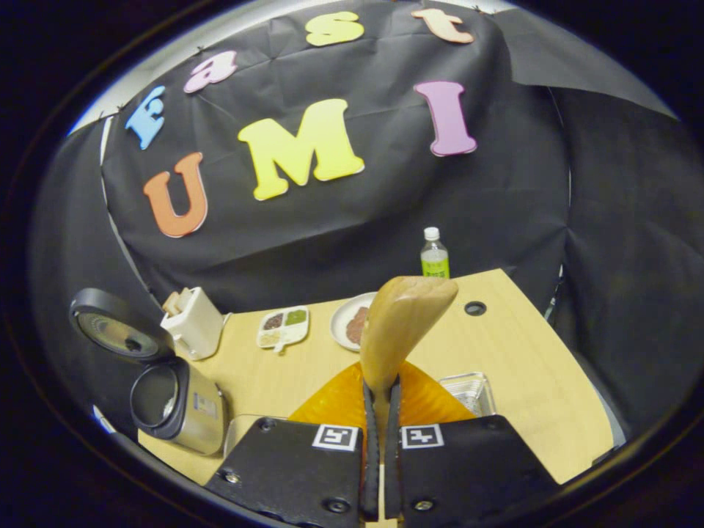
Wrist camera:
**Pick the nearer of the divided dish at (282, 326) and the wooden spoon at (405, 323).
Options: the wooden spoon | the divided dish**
the wooden spoon

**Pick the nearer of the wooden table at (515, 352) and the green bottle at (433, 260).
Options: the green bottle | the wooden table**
the wooden table

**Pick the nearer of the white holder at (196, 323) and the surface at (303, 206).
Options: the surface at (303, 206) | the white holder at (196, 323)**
the white holder at (196, 323)

